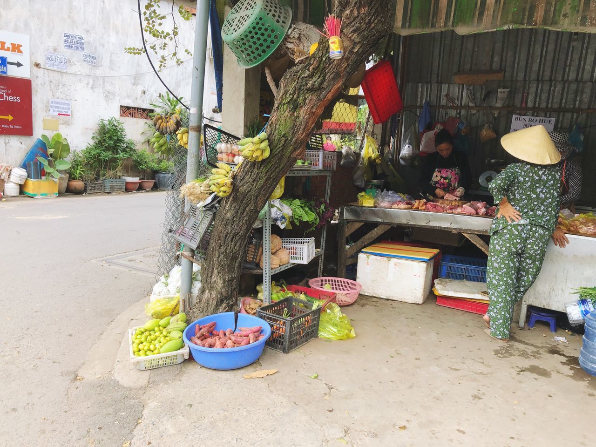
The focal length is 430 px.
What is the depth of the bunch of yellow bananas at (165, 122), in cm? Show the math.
Opposite edges: (152, 122), (181, 122)
Actual size ≈ 31.7 cm
Size in the image = 181 - 152 = 29 px
Depth = focal length * actual size / size in the image = 430 * 31.7 / 29 = 470.0 cm
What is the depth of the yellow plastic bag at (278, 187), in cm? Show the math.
Opposite edges: (285, 175), (270, 200)
Actual size ≈ 29.5 cm
Size in the image = sqrt((285 - 270)^2 + (200 - 175)^2) = 29 px
Depth = focal length * actual size / size in the image = 430 * 29.5 / 29 = 437.4 cm
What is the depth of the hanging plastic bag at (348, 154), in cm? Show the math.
Opposite edges: (348, 145), (348, 167)
Actual size ≈ 31.4 cm
Size in the image = 167 - 145 = 22 px
Depth = focal length * actual size / size in the image = 430 * 31.4 / 22 = 613.7 cm
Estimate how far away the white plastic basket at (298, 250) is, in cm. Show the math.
Opposite edges: (282, 246), (315, 246)
Actual size ≈ 36.0 cm
Size in the image = 315 - 282 = 33 px
Depth = focal length * actual size / size in the image = 430 * 36.0 / 33 = 469.1 cm
